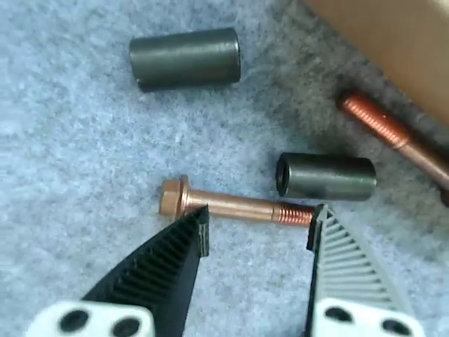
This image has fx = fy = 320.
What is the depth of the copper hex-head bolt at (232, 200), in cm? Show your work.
True size ≈ 5.2 cm
Opposite edges: (161, 196), (290, 204)
Size in the image = √((290 - 161)² + (204 - 196)²) = 129 px
Depth = focal length × true size / size in the image = 320 × 5.2 / 129 = 12.9 cm
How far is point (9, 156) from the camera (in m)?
0.12
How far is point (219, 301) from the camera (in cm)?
15.0
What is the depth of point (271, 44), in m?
0.11
